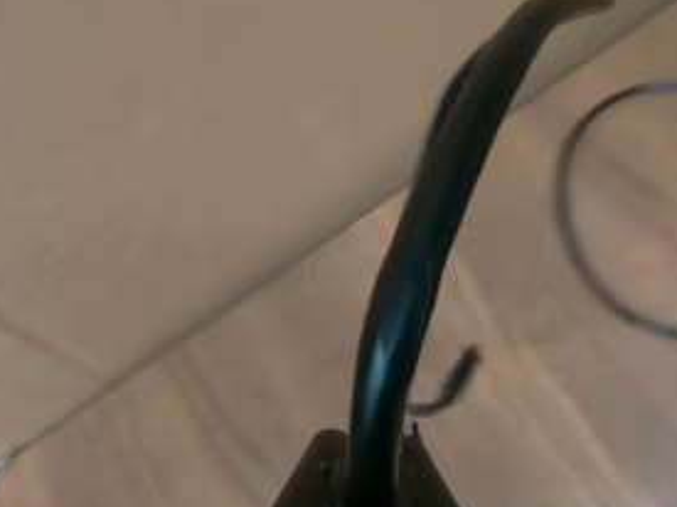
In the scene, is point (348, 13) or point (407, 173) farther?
point (407, 173)

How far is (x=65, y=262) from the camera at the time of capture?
41.3 cm

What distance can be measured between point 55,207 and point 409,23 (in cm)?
20.1

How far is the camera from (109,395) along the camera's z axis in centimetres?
52.2

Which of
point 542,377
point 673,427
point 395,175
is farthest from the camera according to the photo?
point 395,175

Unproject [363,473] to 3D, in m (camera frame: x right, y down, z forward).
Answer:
(0.003, 0.021, 0.080)

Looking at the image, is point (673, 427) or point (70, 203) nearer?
point (70, 203)

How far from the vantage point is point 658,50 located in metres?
0.515

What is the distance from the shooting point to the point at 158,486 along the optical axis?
0.491 m

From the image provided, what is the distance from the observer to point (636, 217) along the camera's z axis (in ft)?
1.563

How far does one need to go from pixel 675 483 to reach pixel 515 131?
0.233 metres

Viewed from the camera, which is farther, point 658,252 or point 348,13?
point 658,252

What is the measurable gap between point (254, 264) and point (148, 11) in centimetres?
21.8

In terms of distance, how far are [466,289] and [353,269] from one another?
7.3 centimetres

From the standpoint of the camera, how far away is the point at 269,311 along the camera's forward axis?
0.515 m

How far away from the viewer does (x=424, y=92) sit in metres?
0.473

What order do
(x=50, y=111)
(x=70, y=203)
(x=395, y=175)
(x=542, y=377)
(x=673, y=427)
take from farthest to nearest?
(x=395, y=175) > (x=542, y=377) > (x=673, y=427) > (x=70, y=203) > (x=50, y=111)

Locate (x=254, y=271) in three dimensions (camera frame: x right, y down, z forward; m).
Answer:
(-0.053, 0.011, 0.520)

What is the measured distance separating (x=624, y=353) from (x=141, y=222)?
10.83 inches

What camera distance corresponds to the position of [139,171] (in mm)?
392

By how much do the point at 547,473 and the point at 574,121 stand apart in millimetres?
222

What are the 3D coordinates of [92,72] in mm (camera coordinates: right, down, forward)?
(-101, -75, 331)

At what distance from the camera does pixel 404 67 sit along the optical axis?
44.3 centimetres
